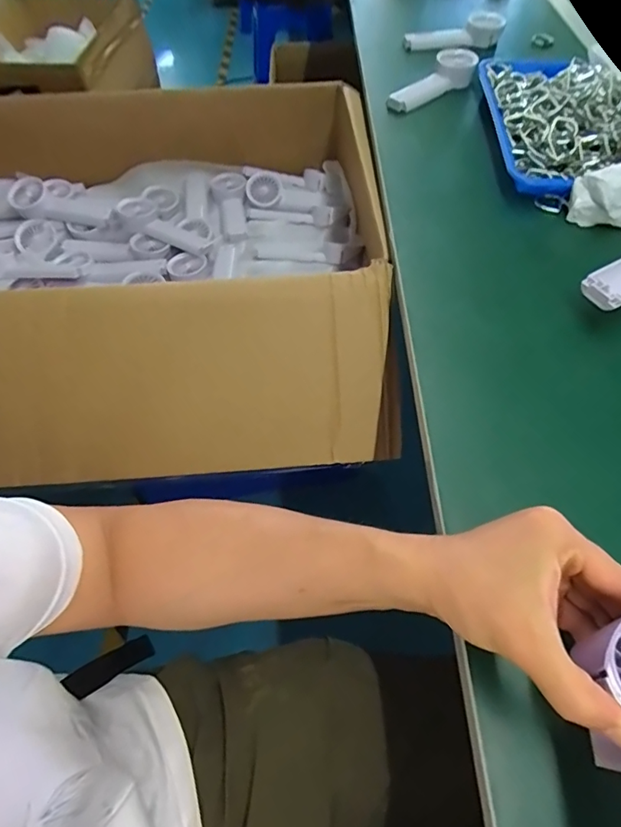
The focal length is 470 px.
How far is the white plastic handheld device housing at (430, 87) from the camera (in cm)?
70.2
